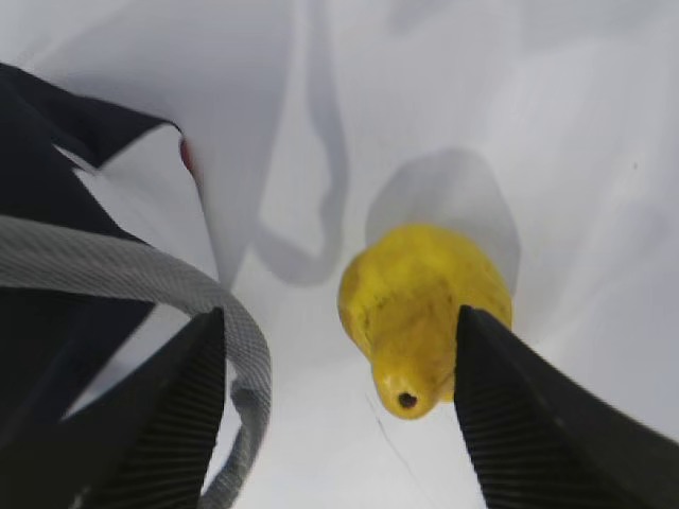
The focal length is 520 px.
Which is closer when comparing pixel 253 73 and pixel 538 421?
pixel 538 421

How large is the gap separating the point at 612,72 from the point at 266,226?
0.600 feet

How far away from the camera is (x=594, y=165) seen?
239 millimetres

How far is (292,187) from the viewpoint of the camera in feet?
0.92

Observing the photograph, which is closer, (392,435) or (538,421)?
(538,421)

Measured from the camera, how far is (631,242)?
0.24 meters

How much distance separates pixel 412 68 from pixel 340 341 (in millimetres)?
144

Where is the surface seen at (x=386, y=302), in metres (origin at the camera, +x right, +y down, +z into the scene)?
(0.016, 0.024, 0.187)

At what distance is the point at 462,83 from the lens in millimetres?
255

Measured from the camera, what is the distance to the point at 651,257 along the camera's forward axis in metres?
0.23

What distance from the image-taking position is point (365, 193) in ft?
0.88

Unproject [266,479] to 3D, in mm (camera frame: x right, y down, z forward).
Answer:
(-41, 134, 287)

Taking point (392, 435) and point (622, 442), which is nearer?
point (622, 442)

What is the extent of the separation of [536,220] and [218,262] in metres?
0.17

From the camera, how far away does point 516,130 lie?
0.815 ft

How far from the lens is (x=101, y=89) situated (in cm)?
31.3

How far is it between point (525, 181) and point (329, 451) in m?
0.17

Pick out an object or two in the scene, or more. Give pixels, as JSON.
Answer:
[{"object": "pear", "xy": [427, 314]}, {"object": "grey rope handle", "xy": [160, 293]}]
